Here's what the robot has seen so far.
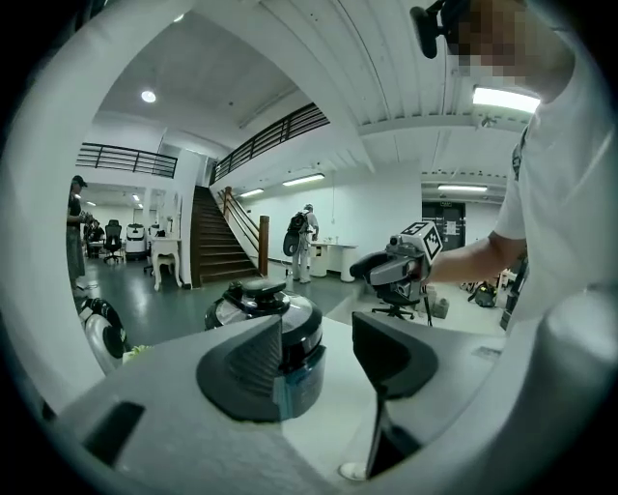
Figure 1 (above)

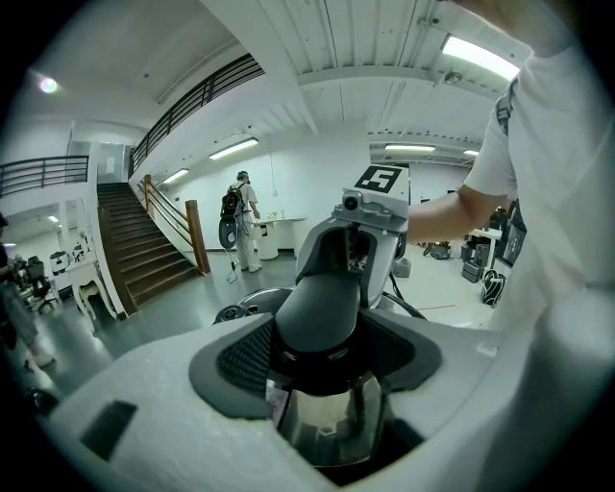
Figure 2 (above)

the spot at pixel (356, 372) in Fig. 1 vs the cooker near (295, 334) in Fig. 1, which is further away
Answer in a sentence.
The spot at pixel (356, 372) in Fig. 1, it's more distant.

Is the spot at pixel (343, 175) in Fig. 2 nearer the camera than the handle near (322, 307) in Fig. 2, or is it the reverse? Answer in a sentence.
The nearer one is the handle near (322, 307) in Fig. 2.

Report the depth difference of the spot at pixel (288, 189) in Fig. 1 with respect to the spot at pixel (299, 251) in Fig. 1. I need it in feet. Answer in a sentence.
That's about 5 feet.

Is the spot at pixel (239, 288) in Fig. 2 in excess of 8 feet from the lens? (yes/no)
No

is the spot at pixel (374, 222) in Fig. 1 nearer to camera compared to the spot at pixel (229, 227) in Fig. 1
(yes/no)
Yes

